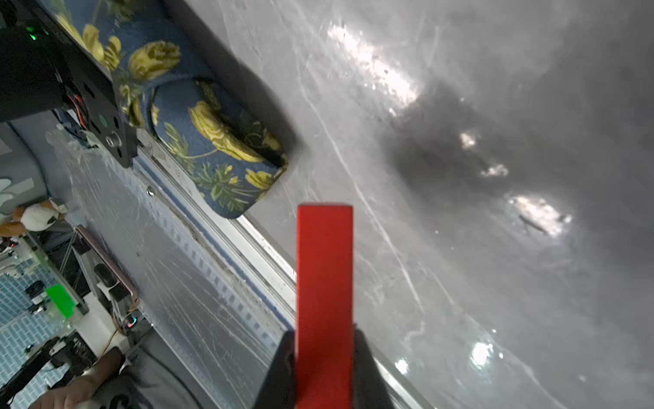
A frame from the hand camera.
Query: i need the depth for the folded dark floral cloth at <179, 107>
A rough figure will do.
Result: approx. 13 cm
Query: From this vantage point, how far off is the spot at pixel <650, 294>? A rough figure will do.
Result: approx. 9 cm
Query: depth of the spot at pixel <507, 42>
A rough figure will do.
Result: approx. 8 cm
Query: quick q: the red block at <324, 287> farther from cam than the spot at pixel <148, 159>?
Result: no
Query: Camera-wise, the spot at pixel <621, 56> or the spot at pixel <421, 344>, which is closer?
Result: the spot at pixel <621, 56>
